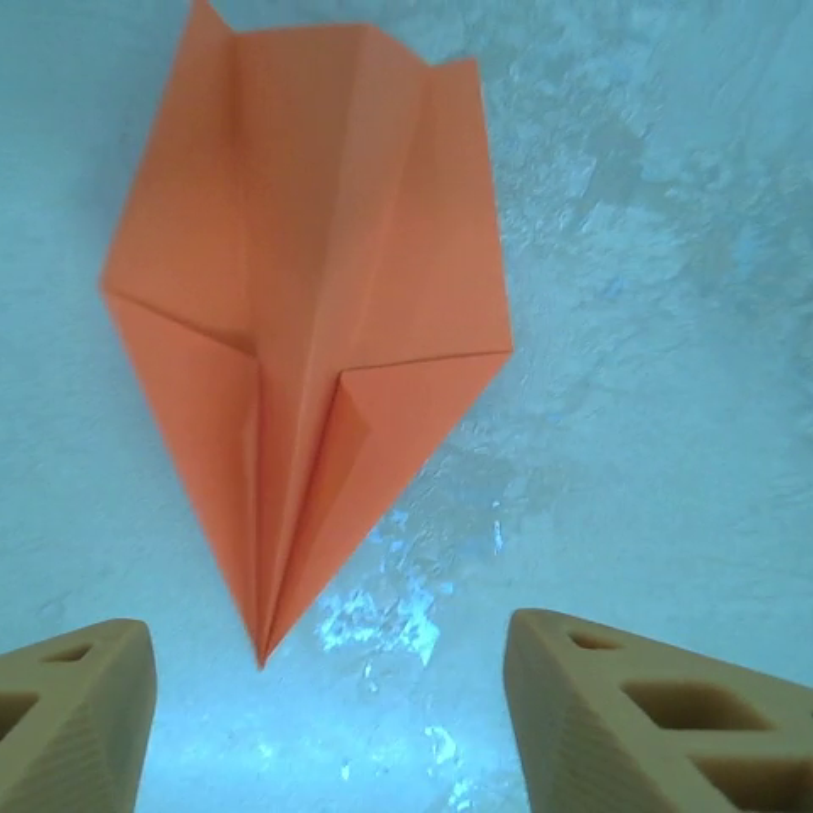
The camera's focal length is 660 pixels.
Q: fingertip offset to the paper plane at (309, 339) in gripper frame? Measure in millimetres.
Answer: 4 mm to the left / 4 mm up / 112 mm forward
